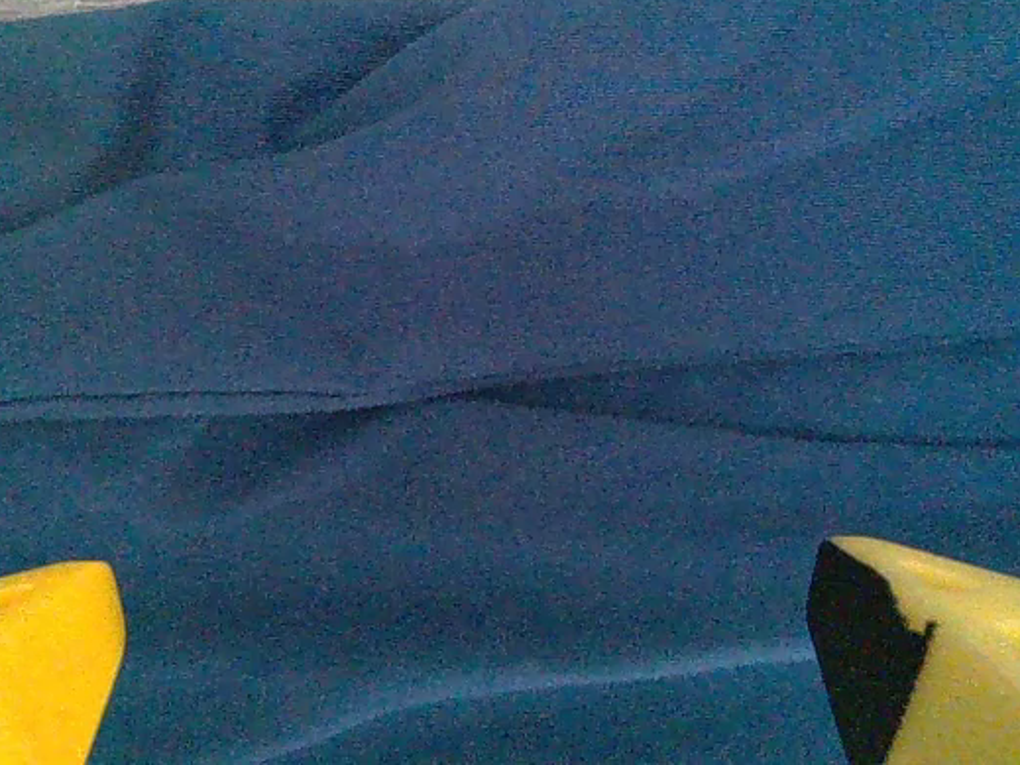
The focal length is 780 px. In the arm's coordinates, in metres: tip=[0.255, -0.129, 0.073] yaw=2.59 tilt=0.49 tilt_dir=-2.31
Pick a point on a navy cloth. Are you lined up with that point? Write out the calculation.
Navy cloth: pixel (458, 351)
Going straight down, the gripper lands at: (438, 482)
Error right in the picture ≈ 0.004 m
Error up in the picture ≈ 0.026 m
Picture right, in the arm's axes = (cos(yaw), sin(yaw)) = (cos(2.59), sin(2.59)) = (-0.852, 0.524)
Picture up, in the arm's axes = (-sin(yaw), cos(yaw)) = (-0.524, -0.852)
Move = error right × picture right + error up × picture up = 0.004 × (-0.852, 0.524) + 0.026 × (-0.524, -0.852) = (-0.017, -0.020) m
Goal = tip + move = (0.255, -0.129) + (-0.017, -0.020) = (0.238, -0.149) m
Distance to move = √((-0.017)² + (-0.020)²) = 0.026 m
Lined up (within 0.02 m)? 0.026 ≥ 0.02, so no
